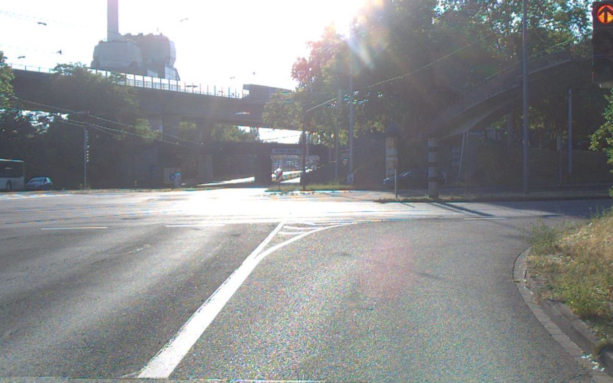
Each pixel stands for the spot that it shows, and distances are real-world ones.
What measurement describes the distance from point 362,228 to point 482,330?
12018 mm

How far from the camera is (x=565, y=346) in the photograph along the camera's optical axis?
23.1 ft

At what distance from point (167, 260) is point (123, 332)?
19.5 ft

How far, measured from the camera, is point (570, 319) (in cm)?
782

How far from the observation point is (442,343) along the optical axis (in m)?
7.10

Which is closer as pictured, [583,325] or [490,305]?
[583,325]

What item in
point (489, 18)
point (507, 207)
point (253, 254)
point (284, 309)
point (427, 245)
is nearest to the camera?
point (284, 309)

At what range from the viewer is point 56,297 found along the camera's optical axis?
31.9 feet

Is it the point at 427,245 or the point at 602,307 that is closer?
the point at 602,307

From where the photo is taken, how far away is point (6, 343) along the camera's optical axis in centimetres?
725

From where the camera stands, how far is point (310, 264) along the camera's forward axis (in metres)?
12.6

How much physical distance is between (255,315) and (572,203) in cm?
2502

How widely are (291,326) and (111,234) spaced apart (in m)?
11.3

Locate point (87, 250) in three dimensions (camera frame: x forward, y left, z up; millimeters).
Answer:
(14902, 3966, -1017)

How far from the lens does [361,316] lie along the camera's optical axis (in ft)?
27.2

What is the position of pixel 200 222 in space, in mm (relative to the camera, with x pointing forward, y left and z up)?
(22078, 2864, -787)

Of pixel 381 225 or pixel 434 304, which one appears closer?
pixel 434 304

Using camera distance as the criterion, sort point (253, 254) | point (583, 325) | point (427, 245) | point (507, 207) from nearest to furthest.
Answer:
1. point (583, 325)
2. point (253, 254)
3. point (427, 245)
4. point (507, 207)

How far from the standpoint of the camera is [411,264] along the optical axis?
12807 millimetres

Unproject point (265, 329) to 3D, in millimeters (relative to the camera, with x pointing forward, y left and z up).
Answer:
(7707, 389, -1253)

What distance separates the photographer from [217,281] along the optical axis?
1087 cm

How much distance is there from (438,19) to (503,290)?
7049cm

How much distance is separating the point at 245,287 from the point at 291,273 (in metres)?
1.54
